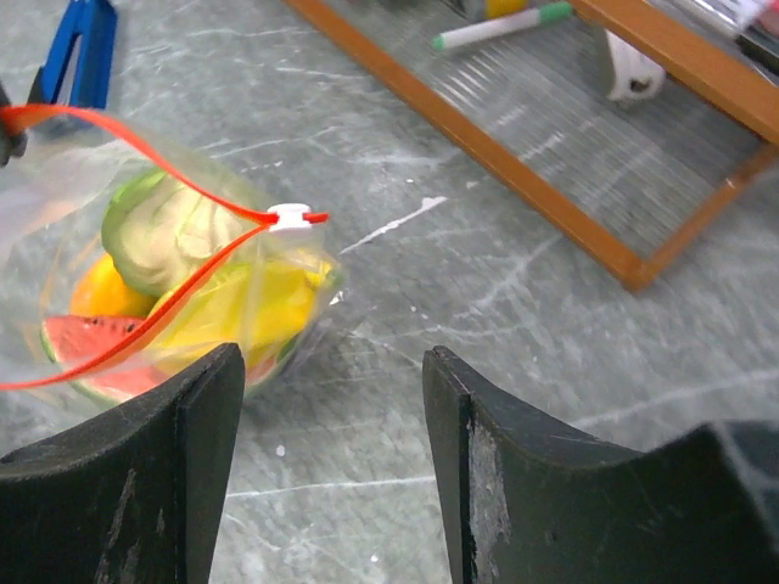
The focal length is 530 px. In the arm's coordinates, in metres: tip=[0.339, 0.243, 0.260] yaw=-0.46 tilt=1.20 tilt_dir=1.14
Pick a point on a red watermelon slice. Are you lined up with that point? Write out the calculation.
Red watermelon slice: at (76, 335)
Spot straight below the gripper: (370, 426)
Error right in the image ≈ -0.147 m
Error up in the image ≈ 0.035 m
Image right, in the arm's axes = (cos(yaw), sin(yaw)) = (cos(-0.46), sin(-0.46)) = (0.896, -0.444)
Image up, in the arm's axes = (-sin(yaw), cos(yaw)) = (0.444, 0.896)
Move = error right × image right + error up × image up = -0.147 × (0.896, -0.444) + 0.035 × (0.444, 0.896) = (-0.116, 0.097) m
Target = tip + move = (0.339, 0.243) + (-0.116, 0.097) = (0.223, 0.340) m
Length of the move = √((-0.116)² + 0.097²) = 0.151 m
Lined up (within 0.02 m)? 0.151 ≥ 0.02, so no
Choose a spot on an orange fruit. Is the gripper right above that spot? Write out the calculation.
Orange fruit: at (105, 297)
Spot straight below the gripper: (370, 426)
Error right in the image ≈ -0.150 m
Error up in the image ≈ 0.064 m
Image right, in the arm's axes = (cos(yaw), sin(yaw)) = (cos(-0.46), sin(-0.46)) = (0.896, -0.444)
Image up, in the arm's axes = (-sin(yaw), cos(yaw)) = (0.444, 0.896)
Move = error right × image right + error up × image up = -0.150 × (0.896, -0.444) + 0.064 × (0.444, 0.896) = (-0.106, 0.124) m
Target = tip + move = (0.339, 0.243) + (-0.106, 0.124) = (0.233, 0.367) m
Length of the move = √((-0.106)² + 0.124²) = 0.163 m
Lined up (within 0.02 m)? 0.163 ≥ 0.02, so no
